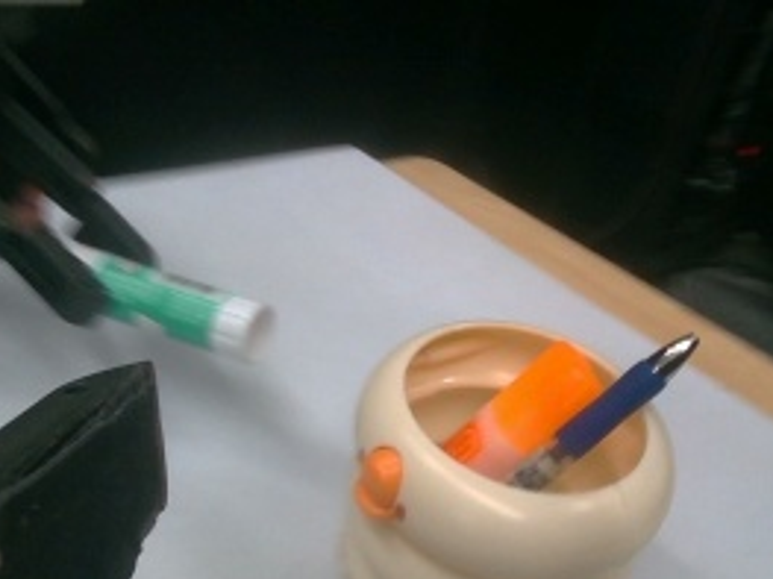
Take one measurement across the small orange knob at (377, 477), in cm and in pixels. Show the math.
True span: about 2.0 cm
Endpoints: (377, 448), (377, 518)
Span in pixels = 518 - 448 = 70 px
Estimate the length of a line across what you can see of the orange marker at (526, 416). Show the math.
True span: about 2.2 cm
Endpoints: (504, 391), (547, 439)
Span in pixels = sqrt((547 - 504)^2 + (439 - 391)^2) = 64 px
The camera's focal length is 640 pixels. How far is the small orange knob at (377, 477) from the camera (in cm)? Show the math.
Depth = focal length * true span / span in pixels = 640 * 2.0 / 70 = 18.3 cm
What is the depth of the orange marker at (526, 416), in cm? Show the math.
Depth = focal length * true span / span in pixels = 640 * 2.2 / 64 = 22.0 cm
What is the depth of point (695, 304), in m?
1.741
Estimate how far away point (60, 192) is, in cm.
26.9
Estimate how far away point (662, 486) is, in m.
0.190
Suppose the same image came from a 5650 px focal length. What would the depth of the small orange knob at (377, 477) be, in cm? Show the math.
Depth = focal length * true span / span in pixels = 5650 * 2.0 / 70 = 161.4 cm
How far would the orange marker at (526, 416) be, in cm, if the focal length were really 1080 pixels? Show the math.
Depth = focal length * true span / span in pixels = 1080 * 2.2 / 64 = 37.1 cm
